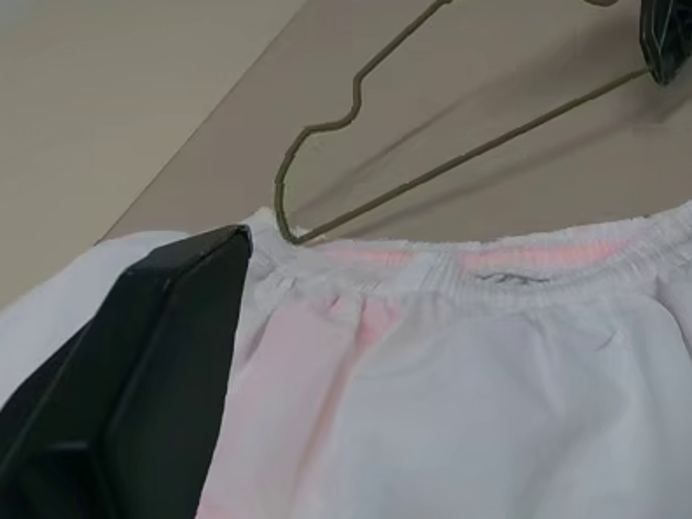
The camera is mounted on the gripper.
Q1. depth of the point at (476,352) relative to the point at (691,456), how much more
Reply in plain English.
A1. About 6 cm further away.

